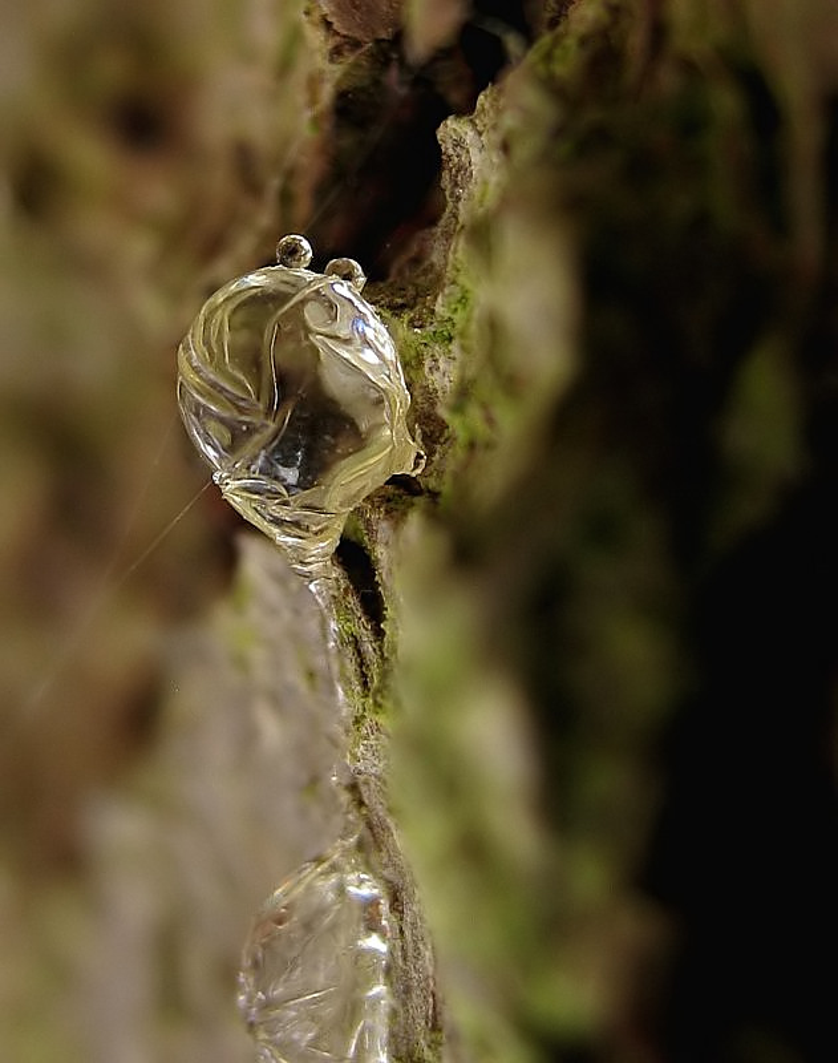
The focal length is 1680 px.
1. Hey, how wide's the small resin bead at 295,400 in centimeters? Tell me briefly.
About 0.7 cm, judging by the image.
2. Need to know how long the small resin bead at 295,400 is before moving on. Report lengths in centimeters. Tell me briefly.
Approximately 1.0 cm.
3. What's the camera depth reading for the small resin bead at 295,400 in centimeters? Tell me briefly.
Approximately 5.0 cm.
